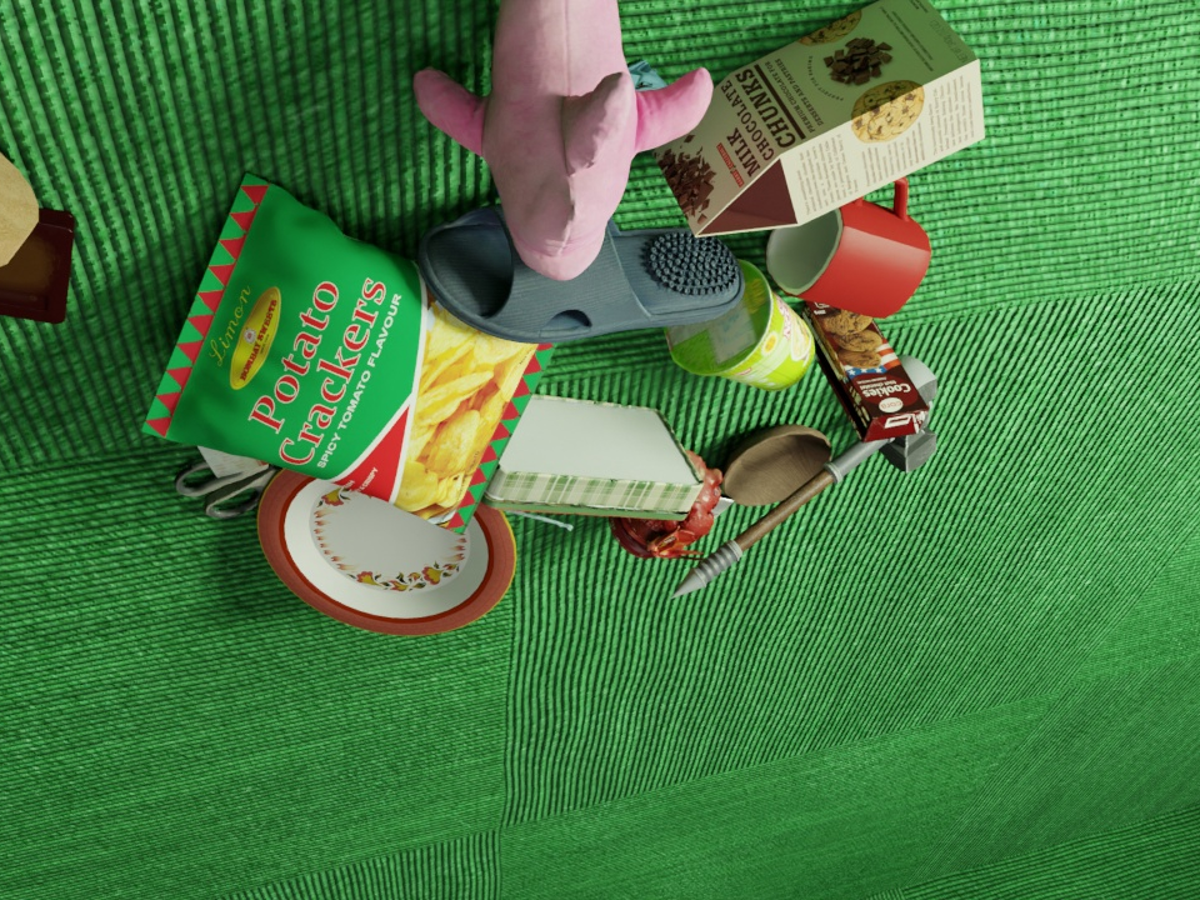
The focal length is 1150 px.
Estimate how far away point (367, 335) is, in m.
0.79
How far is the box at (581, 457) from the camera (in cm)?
99.2
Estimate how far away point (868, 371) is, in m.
0.96
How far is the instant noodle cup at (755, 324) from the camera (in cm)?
95.5
